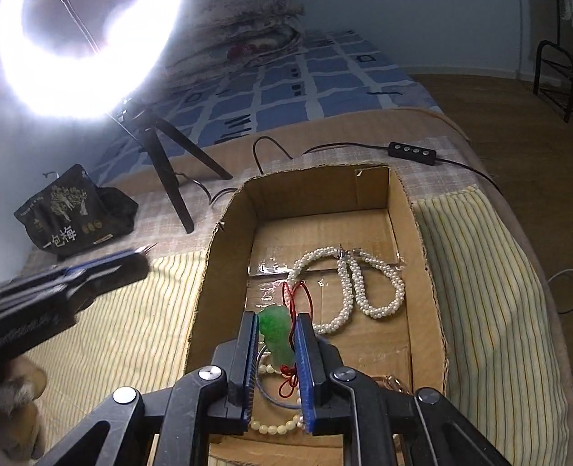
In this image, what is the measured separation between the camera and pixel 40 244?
15.42 inches

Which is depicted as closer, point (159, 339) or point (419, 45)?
point (159, 339)

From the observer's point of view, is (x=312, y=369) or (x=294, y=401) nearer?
(x=312, y=369)

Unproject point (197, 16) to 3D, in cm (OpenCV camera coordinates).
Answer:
(-30.0, -77.4, 72.9)

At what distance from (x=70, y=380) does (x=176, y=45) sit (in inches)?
42.28

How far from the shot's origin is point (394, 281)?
0.238 meters

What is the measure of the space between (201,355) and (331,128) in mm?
398

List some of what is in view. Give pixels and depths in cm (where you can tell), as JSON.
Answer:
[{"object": "red cord", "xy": [297, 293]}, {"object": "striped yellow cloth", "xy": [124, 316], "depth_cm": 29.9}, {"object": "green jade pendant", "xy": [276, 334]}, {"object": "braided pearl necklace", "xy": [360, 284]}, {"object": "cardboard box", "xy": [219, 249], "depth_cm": 25.5}]

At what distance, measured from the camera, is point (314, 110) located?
0.539 metres

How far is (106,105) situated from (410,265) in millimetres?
378

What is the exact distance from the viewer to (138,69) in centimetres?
24.4

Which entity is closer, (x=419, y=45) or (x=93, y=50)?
(x=93, y=50)

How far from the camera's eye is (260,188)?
0.301m

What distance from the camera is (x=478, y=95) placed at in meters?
1.058

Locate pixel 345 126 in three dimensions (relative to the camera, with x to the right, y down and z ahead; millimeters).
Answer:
(101, -178, 439)

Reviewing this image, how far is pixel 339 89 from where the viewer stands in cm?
59.1

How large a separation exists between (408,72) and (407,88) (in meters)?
1.062

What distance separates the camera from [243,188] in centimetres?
29.4
